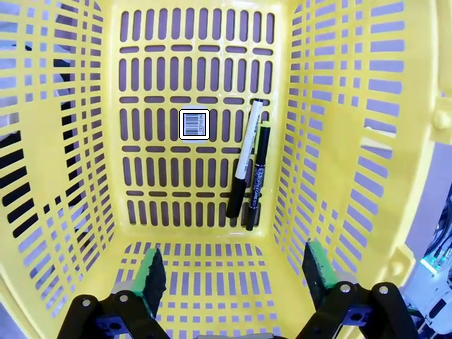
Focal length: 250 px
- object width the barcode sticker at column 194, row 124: 25 mm
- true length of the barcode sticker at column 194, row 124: 39 mm
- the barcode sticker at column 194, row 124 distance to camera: 266 mm
